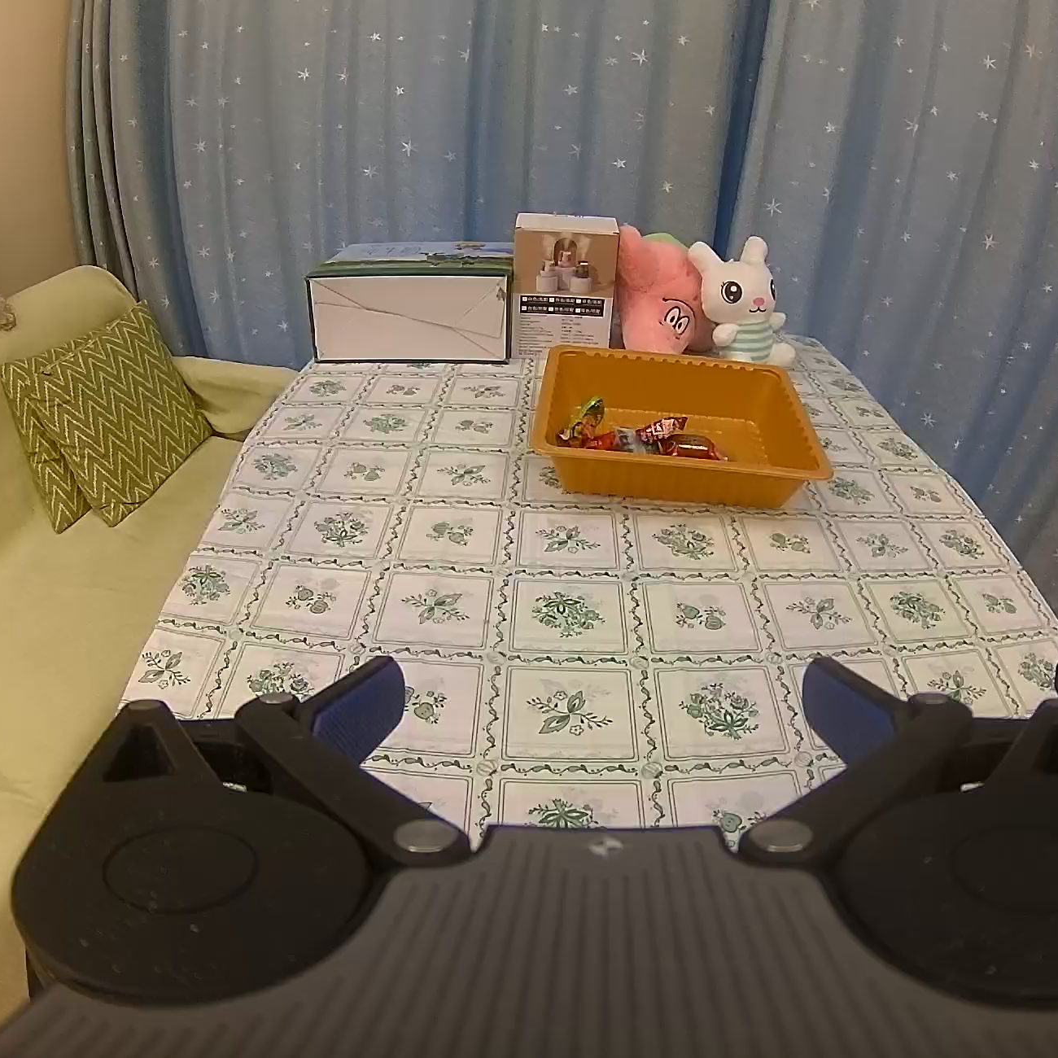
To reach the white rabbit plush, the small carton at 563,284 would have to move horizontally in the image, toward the right.
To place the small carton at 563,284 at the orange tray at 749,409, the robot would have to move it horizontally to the right in the image.
